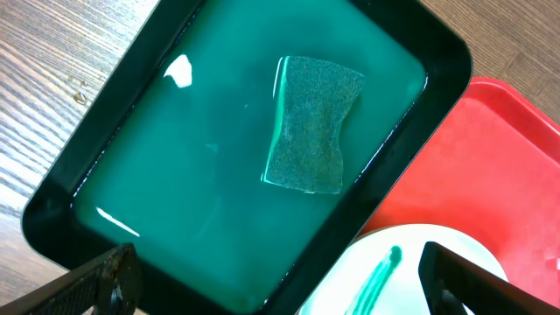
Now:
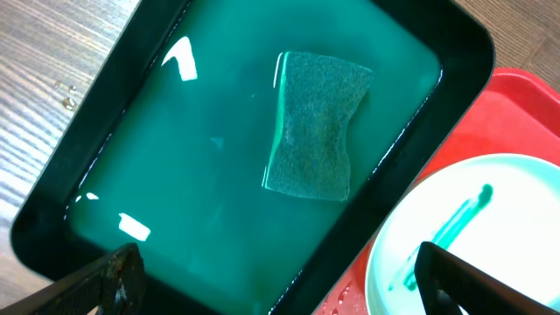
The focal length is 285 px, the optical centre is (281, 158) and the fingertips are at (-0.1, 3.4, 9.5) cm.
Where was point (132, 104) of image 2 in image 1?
[140, 101]
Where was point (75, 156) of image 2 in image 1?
[86, 147]
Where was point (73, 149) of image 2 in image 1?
[84, 140]
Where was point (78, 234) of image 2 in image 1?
[83, 222]
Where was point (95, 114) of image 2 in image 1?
[106, 109]
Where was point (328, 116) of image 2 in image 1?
[324, 115]
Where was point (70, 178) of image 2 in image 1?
[79, 168]
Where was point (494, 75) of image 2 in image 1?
[473, 83]
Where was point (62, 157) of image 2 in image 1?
[75, 147]
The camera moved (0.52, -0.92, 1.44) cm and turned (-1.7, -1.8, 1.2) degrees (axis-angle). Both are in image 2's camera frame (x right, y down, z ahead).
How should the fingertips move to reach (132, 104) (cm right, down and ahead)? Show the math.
Same point in image 1: (140, 101)
Lens distortion: small
Without the rotation = (140, 101) rotated by (1.7, 1.8, -1.2) degrees = (149, 96)
Parallax in x = 149 - 132 = 17 px
Pixels from centre = 149 - 281 = -132 px
Depth = (focal length * move right - pixels from centre * move ahead) / parallax = (285 * 0.52 - (-132) * 1.44) / 17 = (148.2 - (-190.08)) / 17 = 338.28 / 17 = 19.9 cm
Right of the camera = (x - centre x) * depth / focal length = (132 - 281) * 19.9 / 285 = -10.4 cm
Down from the camera = (y - centre y) * depth / focal length = (104 - 158) * 19.9 / 285 = -3.8 cm
Offset = (right, down, depth) - fingertips = (-10.4, -3.8, 19.9) - (-0.1, 3.4, 9.5) = (-10.3, -7.2, 10.4) cm
Between the fingers? no
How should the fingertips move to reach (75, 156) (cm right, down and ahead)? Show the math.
Same point in image 1: (86, 147)
Lens distortion: small
Without the rotation = (86, 147) rotated by (1.7, 1.8, -1.2) degrees = (98, 143)
Parallax in x = 98 - 75 = 23 px
Pixels from centre = 98 - 281 = -183 px
Depth = (focal length * move right - pixels from centre * move ahead) / parallax = (285 * 0.52 - (-183) * 1.44) / 23 = (148.2 - (-263.52)) / 23 = 411.72 / 23 = 17.9 cm
Right of the camera ≈ -13.1 cm
Down from the camera ≈ -0.1 cm
Offset = (right, down, depth) - fingertips = (-13.1, -0.1, 17.9) - (-0.1, 3.4, 9.5) = (-13.0, -3.5, 8.4) cm
Between the fingers? no
